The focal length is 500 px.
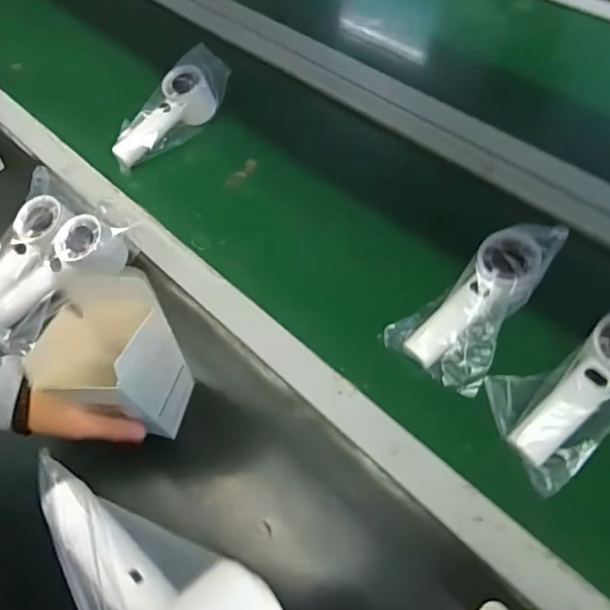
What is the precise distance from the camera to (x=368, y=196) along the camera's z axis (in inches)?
25.49

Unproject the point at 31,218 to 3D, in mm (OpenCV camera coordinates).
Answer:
(-314, -99, 577)

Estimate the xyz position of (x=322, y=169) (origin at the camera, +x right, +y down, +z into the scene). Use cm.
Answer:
(2.4, -18.1, 67.2)

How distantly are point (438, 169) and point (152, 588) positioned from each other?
57.5cm

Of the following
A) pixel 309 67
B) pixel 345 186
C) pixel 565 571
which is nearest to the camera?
pixel 565 571

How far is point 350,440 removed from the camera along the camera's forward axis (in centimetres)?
46.9

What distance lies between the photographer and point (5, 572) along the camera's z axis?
46.5 cm

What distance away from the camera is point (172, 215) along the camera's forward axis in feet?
2.066

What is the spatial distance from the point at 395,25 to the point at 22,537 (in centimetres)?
100.1

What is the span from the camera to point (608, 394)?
1.403 ft

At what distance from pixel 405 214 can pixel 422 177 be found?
0.057 m

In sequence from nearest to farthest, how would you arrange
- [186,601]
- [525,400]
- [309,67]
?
1. [186,601]
2. [525,400]
3. [309,67]

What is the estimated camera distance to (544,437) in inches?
16.78

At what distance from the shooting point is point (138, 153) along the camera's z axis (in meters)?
0.678

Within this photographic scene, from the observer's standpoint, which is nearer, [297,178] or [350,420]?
[350,420]

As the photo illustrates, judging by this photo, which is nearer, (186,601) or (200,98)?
(186,601)

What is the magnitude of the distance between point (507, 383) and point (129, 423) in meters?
0.344

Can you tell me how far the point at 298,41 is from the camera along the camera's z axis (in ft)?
2.643

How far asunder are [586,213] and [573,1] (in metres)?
0.458

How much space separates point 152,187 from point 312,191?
211 mm

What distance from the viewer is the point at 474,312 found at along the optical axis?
19.14 inches

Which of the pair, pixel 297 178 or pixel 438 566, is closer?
pixel 438 566

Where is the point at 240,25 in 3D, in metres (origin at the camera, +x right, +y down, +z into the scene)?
(-0.108, -0.471, 0.845)
